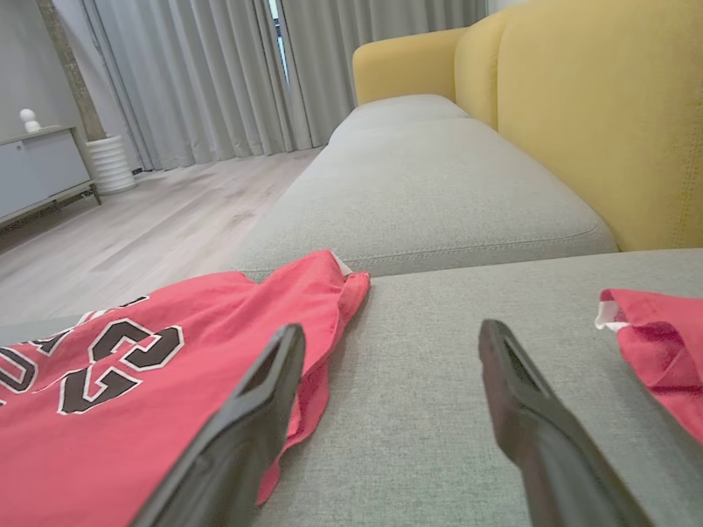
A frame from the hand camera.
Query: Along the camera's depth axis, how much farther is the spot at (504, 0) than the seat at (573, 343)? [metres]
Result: 2.25 meters.
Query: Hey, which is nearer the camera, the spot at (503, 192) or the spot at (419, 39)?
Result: The spot at (503, 192).
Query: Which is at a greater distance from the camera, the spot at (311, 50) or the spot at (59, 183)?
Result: The spot at (311, 50).
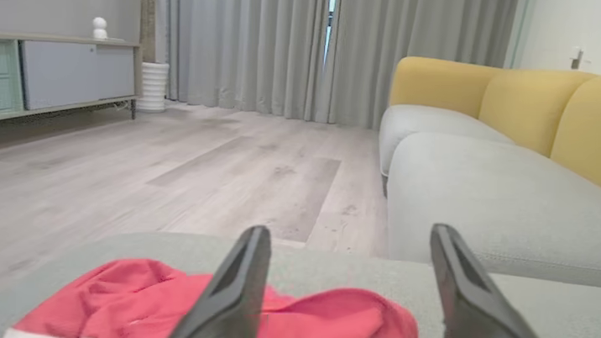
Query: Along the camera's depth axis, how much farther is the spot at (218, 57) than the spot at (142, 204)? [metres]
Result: 2.27 meters.
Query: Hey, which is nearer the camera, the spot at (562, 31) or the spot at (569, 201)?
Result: The spot at (569, 201).
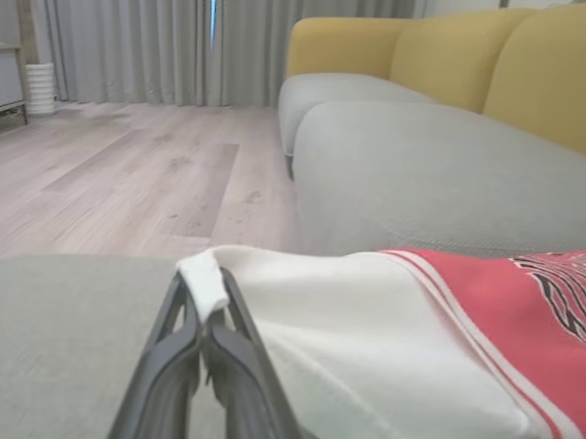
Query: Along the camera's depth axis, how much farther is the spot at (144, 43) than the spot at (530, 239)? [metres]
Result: 2.63 meters.
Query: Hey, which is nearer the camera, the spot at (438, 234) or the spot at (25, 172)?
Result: The spot at (438, 234).
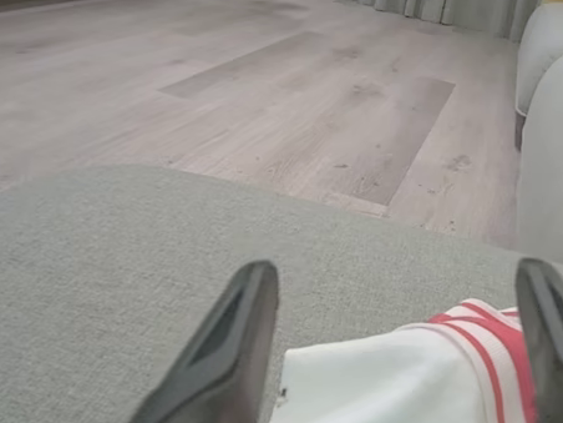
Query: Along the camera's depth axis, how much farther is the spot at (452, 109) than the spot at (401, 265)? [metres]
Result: 1.59 meters.
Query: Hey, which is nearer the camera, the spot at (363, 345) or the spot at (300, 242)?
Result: The spot at (363, 345).
